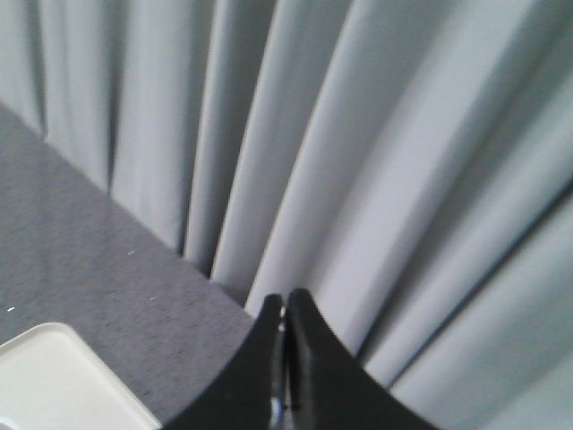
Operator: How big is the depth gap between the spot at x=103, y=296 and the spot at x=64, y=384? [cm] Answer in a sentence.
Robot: Depth-wise, the spot at x=103, y=296 exceeds the spot at x=64, y=384 by 12 cm.
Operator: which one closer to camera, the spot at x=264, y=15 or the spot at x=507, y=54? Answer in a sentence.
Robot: Looking at the spot at x=264, y=15 and the spot at x=507, y=54, what sits nearer the lens is the spot at x=507, y=54.
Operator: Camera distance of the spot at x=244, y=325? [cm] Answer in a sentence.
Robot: As far as I can tell, the spot at x=244, y=325 is 68 cm from the camera.
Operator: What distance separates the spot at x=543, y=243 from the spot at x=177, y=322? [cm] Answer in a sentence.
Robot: The spot at x=543, y=243 and the spot at x=177, y=322 are 48 cm apart.
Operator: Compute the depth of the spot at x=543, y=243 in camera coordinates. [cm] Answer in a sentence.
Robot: From the viewpoint of this photo, the spot at x=543, y=243 is 41 cm away.
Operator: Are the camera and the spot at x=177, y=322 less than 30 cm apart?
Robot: no
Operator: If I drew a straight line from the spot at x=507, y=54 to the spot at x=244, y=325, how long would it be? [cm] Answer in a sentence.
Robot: The spot at x=244, y=325 lies at a distance from the spot at x=507, y=54 of about 51 cm.
